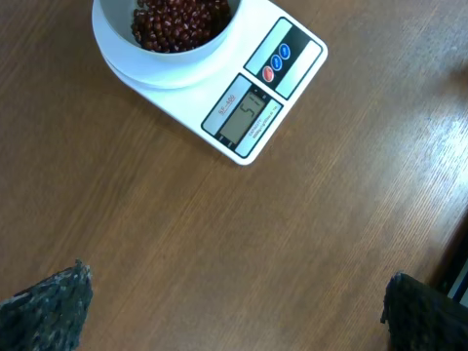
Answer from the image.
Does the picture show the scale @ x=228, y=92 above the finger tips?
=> Yes.
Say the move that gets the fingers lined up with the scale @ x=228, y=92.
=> Left by 0.015 m, up by 0.009 m.
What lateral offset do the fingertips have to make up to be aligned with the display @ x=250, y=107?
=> Right by 0.007 m.
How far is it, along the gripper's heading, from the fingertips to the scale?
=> 0.247 m.
